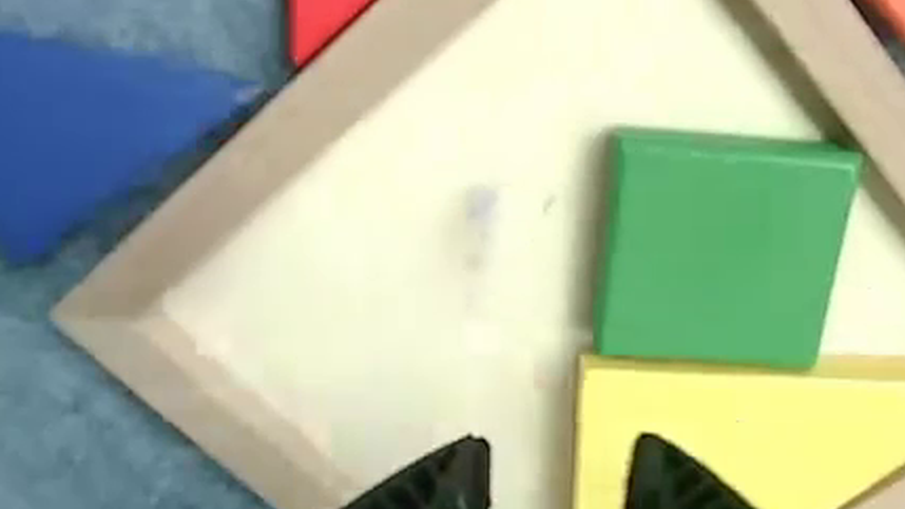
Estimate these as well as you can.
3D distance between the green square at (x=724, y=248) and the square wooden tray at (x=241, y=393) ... 8.2 centimeters
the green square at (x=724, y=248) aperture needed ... 3.5 centimeters
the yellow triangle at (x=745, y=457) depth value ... 15.7 centimeters
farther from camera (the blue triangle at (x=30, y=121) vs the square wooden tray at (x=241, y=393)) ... the square wooden tray
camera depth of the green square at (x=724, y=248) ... 14.1 centimeters
